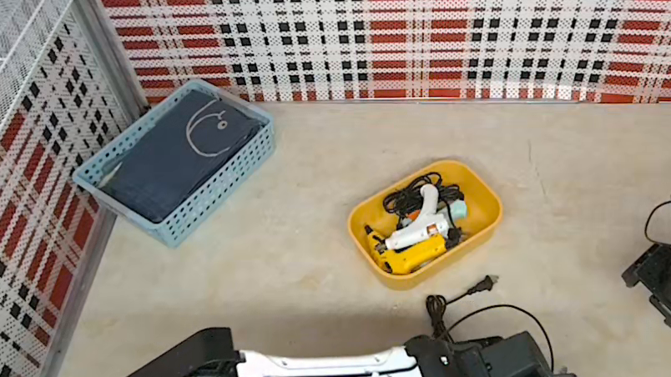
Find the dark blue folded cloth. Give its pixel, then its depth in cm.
(201, 130), 109.3 cm
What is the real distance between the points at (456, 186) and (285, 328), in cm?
36.4
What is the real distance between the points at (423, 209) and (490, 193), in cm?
11.7
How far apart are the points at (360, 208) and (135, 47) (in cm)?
56.2
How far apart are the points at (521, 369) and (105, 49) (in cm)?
93.1
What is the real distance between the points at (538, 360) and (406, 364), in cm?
13.8
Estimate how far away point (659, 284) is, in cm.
78.8
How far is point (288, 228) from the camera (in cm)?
105.7
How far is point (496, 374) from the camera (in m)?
0.610
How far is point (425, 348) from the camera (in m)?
0.591
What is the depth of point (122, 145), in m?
1.091
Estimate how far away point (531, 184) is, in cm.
112.3
